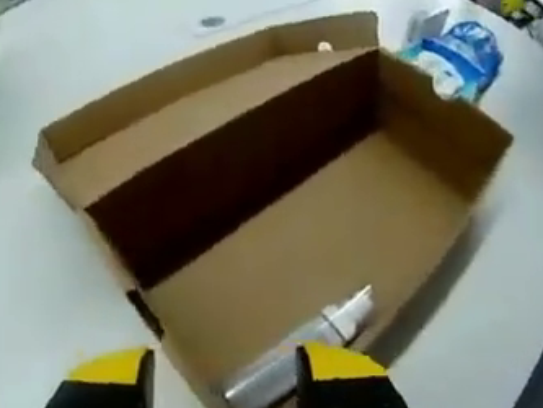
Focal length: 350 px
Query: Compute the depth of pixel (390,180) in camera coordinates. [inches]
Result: 12.3
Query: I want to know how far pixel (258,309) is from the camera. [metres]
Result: 0.237
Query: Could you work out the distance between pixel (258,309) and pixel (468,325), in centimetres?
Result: 17.4
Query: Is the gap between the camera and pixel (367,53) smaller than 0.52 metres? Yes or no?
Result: yes
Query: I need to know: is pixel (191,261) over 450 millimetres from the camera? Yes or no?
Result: no
